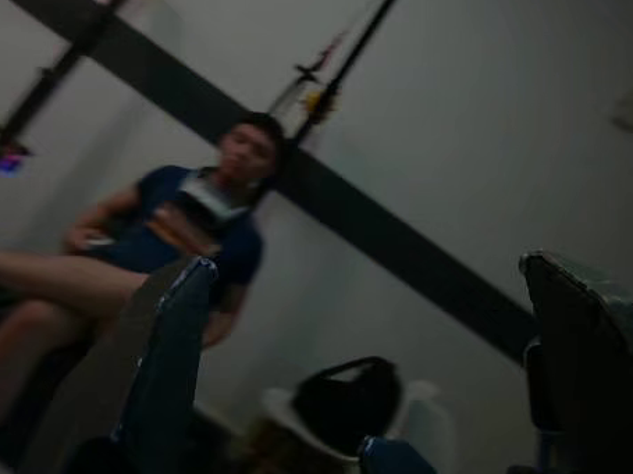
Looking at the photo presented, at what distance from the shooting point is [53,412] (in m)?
0.070

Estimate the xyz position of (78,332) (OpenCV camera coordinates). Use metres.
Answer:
(-0.462, 0.185, 1.117)

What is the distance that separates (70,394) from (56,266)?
43.33 inches

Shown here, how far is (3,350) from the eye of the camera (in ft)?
3.423

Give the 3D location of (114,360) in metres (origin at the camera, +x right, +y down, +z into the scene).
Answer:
(-0.027, 0.016, 0.076)

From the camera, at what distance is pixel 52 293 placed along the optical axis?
106.0 centimetres

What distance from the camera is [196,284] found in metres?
0.101

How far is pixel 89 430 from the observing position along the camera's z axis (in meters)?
0.067

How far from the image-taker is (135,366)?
0.245 feet

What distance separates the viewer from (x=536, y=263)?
0.382ft

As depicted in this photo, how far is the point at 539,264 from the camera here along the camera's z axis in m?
0.114

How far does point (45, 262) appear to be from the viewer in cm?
108.0

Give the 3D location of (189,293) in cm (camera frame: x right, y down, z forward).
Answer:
(-2.1, 0.9, 9.7)
